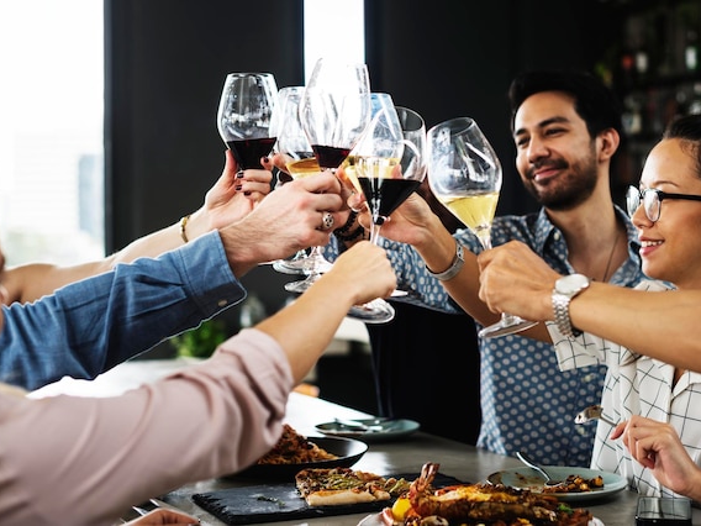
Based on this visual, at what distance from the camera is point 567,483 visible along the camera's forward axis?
6.19 feet

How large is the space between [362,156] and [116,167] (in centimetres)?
447

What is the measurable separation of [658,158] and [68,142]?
14.0 feet

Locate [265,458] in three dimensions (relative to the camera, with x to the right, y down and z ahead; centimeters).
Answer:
(-17, 40, 206)

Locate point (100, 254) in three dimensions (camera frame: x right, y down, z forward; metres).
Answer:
(-1.44, -0.05, 5.88)

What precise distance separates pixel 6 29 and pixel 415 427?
4040 mm

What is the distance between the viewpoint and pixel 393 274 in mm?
1395

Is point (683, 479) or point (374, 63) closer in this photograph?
point (683, 479)

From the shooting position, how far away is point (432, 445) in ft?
8.18

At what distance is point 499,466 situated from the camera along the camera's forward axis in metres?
2.19

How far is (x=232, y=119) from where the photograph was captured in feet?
6.04

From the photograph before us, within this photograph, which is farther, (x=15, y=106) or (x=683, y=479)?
(x=15, y=106)

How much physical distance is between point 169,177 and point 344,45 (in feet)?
4.73

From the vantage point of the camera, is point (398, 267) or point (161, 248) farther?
point (398, 267)

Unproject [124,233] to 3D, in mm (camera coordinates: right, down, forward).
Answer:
(-1301, -167, 5842)

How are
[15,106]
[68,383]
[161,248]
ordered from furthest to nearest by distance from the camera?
[15,106], [68,383], [161,248]

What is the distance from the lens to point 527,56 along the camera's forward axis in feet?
22.1

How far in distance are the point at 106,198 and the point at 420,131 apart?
4487 millimetres

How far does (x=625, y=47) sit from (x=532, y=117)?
11.3 feet

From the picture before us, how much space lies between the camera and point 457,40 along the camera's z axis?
6.59 m

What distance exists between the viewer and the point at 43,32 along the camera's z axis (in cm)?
572

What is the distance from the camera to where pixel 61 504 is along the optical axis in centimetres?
102

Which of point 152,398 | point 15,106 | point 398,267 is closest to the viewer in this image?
point 152,398
